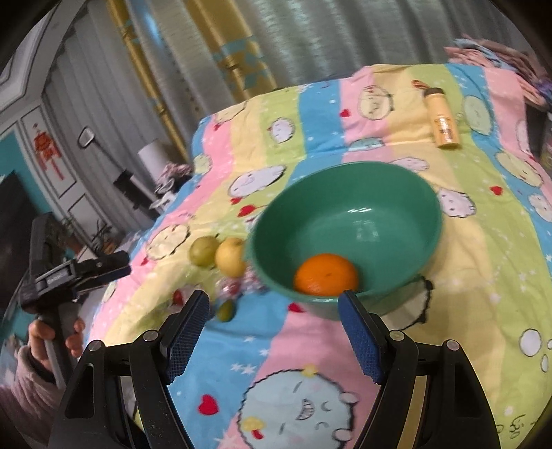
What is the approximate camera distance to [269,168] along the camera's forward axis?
1.934 ft

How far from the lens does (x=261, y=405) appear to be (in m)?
0.154

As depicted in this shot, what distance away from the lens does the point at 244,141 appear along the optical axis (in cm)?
63.1

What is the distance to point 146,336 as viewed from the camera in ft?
0.219

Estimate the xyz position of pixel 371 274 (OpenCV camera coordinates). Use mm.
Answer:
(111, 44, 222)

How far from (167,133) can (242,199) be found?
3.540ft

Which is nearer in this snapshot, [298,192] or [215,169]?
[298,192]

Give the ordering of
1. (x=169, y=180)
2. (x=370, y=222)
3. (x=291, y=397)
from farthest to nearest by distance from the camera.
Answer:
(x=169, y=180), (x=370, y=222), (x=291, y=397)

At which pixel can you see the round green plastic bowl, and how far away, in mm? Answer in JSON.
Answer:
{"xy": [348, 207], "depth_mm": 296}

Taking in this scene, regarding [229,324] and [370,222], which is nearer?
[229,324]

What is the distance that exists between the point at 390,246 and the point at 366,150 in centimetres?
31.3

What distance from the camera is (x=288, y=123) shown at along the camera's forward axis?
549 mm

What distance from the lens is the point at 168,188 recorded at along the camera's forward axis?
2.640 ft

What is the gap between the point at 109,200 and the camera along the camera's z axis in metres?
1.732

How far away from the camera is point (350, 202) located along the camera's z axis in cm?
29.3

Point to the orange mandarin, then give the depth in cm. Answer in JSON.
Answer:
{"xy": [326, 279], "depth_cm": 19.1}

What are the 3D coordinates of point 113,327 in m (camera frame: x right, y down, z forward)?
(-0.339, 0.193, 0.324)

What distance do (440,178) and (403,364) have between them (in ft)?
1.184

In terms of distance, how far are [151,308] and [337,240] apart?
34.2 cm
